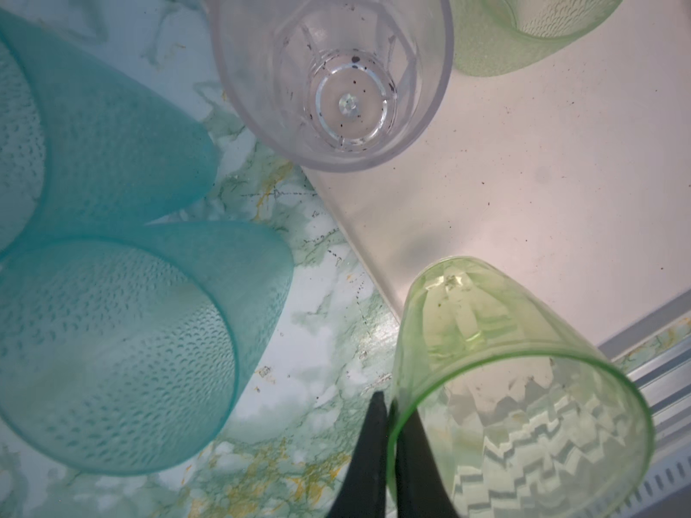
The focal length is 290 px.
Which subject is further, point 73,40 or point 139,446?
point 73,40

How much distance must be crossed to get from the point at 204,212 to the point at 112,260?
12.0 centimetres

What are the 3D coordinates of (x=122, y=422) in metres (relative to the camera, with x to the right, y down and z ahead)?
(-0.073, 0.051, 0.114)

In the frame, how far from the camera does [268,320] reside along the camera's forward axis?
5.54 inches

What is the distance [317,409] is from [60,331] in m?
0.18

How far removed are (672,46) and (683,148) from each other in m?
0.07

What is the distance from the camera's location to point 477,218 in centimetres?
19.3

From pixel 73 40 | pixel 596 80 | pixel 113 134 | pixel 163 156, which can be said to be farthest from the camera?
pixel 73 40

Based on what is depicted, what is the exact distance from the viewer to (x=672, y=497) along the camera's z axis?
23.5 centimetres

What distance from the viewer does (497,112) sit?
176 mm

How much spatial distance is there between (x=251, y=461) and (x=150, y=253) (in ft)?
0.73

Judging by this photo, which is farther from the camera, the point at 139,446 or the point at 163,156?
the point at 163,156

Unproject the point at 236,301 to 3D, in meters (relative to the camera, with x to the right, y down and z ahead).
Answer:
(-0.037, 0.013, 0.109)

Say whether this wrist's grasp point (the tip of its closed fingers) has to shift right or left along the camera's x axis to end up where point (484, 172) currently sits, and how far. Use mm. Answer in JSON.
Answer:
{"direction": "right", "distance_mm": 82}

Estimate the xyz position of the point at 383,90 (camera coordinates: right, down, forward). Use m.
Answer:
(0.025, -0.102, 0.180)

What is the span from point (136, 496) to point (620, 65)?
1.535 ft

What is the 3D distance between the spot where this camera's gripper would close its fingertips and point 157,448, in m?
0.08

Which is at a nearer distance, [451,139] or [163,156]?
[163,156]

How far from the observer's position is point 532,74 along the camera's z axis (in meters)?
0.17

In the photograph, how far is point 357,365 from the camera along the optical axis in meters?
0.23

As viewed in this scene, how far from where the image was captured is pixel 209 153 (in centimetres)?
19.3

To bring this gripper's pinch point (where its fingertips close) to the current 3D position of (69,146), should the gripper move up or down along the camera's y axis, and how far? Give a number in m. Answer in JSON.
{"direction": "up", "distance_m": 0.077}

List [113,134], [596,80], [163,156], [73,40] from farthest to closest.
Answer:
1. [73,40]
2. [596,80]
3. [163,156]
4. [113,134]

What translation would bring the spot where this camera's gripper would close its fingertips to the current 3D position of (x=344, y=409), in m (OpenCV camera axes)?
(-0.013, 0.066, 0.145)

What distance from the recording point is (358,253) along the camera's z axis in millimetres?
202

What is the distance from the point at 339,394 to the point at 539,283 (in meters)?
0.17

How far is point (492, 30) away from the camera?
0.344 ft
